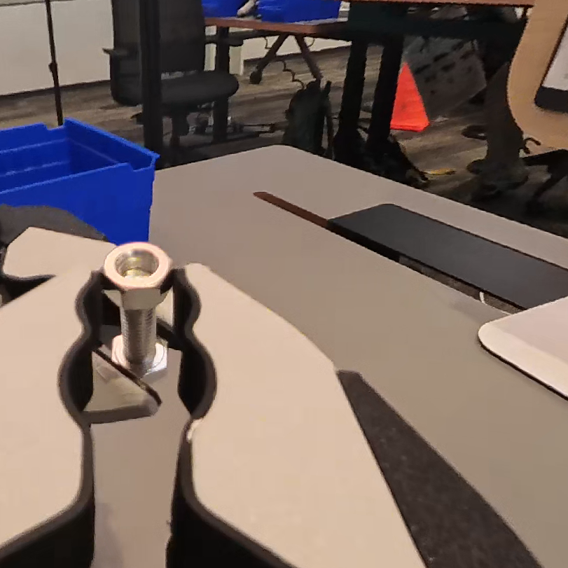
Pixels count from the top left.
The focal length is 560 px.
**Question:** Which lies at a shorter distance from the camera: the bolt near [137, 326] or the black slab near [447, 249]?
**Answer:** The bolt is the nearer one.

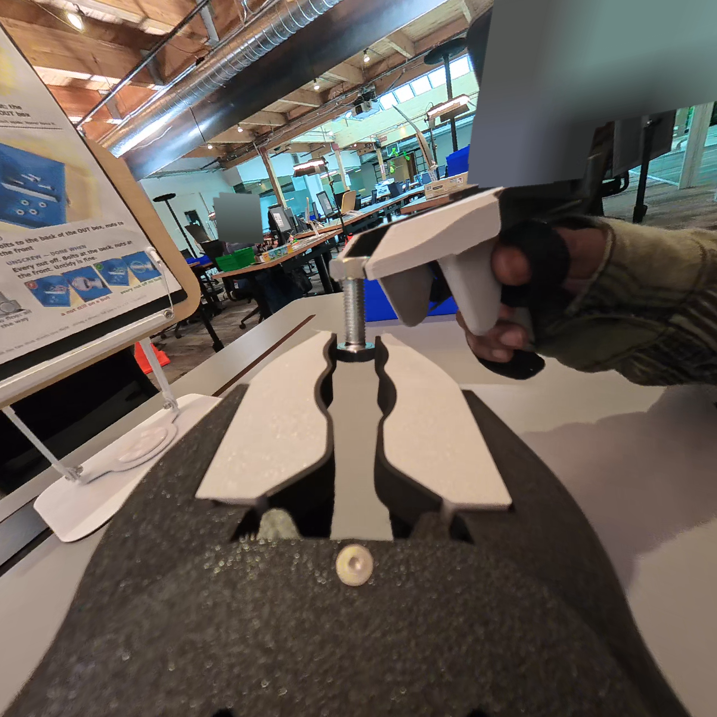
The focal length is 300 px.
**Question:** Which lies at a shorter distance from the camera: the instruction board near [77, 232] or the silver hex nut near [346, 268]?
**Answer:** The silver hex nut is the nearer one.

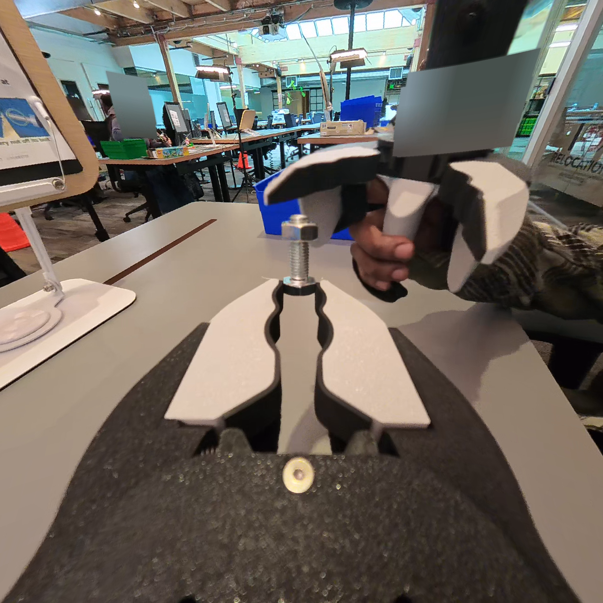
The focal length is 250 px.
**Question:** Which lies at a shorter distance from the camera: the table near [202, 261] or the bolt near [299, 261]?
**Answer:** The bolt is the nearer one.

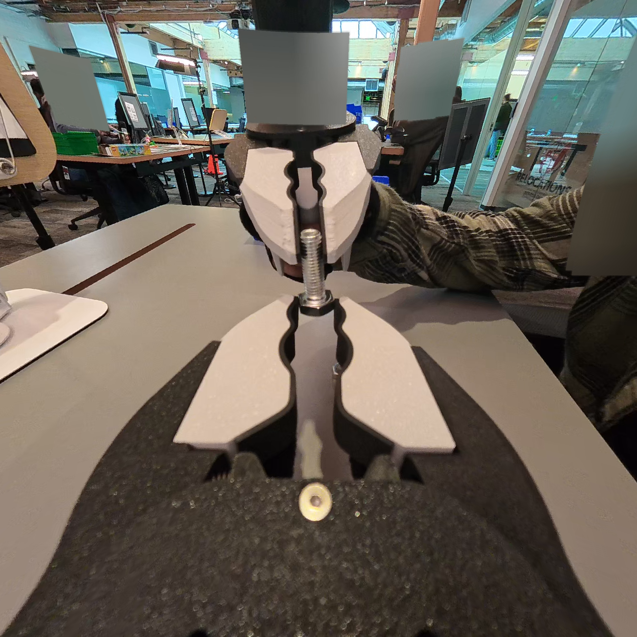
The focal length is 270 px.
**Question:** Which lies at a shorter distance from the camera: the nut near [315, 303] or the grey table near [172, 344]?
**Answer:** The nut is the nearer one.

